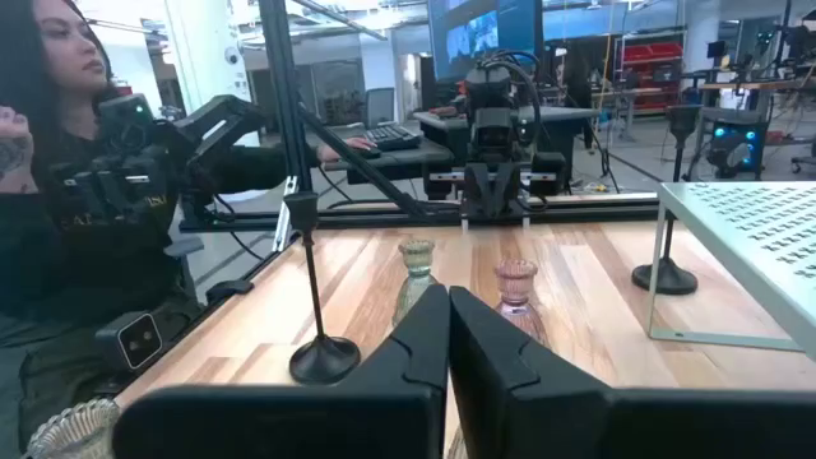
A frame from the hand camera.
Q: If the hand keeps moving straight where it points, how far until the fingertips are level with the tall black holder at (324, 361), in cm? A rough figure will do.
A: 22 cm.
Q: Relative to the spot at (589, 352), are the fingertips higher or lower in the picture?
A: In the picture, the fingertips appear higher than the spot at (589, 352).
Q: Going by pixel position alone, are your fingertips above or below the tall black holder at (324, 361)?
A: The fingertips appear above the tall black holder at (324, 361) in the image.
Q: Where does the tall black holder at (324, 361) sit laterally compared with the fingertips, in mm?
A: 90 mm to the left, approximately.
